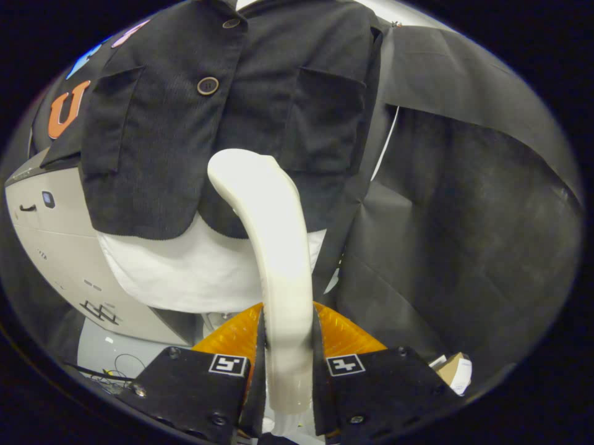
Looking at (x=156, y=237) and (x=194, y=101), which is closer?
(x=194, y=101)

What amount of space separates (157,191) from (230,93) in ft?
0.404

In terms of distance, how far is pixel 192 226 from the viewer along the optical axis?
189mm

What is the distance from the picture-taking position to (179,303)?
225 mm

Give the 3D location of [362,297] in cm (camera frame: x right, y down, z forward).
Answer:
(28.9, 37.7, 78.6)

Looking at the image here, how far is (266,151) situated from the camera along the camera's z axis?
7.18 inches

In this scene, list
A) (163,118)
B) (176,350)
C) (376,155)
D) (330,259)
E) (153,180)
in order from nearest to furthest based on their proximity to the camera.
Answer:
(176,350)
(163,118)
(153,180)
(376,155)
(330,259)

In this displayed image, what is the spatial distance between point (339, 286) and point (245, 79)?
3.027 ft

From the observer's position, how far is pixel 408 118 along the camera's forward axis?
596mm

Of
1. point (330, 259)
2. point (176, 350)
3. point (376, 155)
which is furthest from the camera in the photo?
point (330, 259)

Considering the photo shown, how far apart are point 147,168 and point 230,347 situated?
0.574ft

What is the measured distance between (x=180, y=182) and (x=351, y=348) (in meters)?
0.190

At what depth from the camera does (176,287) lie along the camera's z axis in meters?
0.210

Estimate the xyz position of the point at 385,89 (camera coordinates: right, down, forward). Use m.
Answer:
(0.377, -0.647, 0.585)

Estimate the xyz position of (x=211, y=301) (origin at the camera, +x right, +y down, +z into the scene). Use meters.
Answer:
(-0.118, 0.126, 0.236)

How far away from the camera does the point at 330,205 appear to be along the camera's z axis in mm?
237

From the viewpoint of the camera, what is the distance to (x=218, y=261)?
0.213 meters

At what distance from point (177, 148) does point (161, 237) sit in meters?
0.102

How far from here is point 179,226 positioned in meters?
0.169

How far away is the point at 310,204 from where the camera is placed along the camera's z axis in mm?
223

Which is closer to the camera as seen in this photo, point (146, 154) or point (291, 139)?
point (146, 154)

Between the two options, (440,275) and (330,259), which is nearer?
(440,275)

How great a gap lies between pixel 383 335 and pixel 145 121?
39.35 inches
